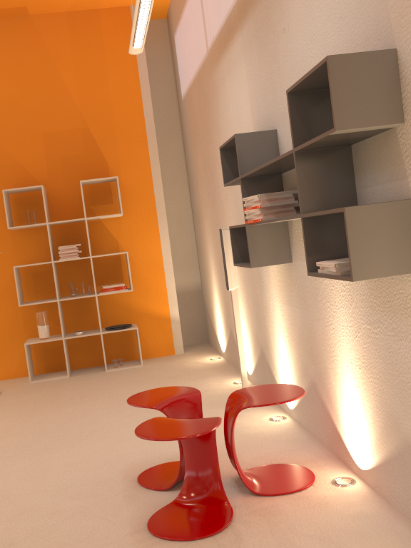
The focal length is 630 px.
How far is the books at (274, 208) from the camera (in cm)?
349.7
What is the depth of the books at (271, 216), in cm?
349.9
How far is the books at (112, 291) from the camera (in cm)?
667.8
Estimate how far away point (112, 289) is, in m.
6.671
